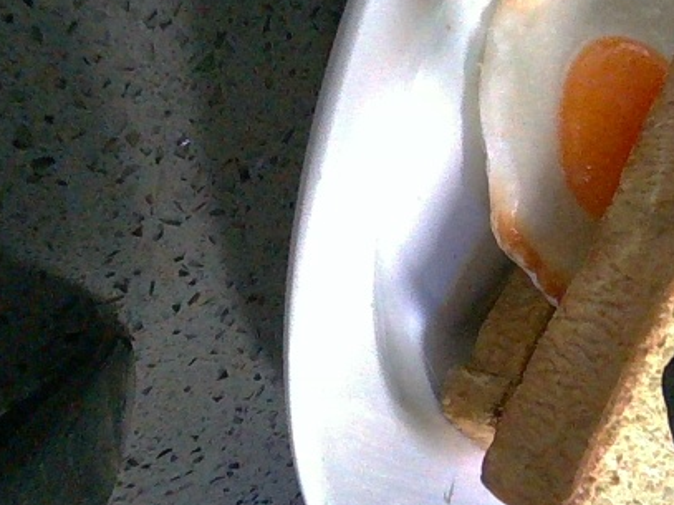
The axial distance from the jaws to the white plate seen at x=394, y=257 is 3.7cm.
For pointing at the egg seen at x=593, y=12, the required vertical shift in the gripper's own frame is up.
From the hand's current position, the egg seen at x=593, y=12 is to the right.
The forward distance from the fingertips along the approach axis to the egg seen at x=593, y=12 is 6.9cm.
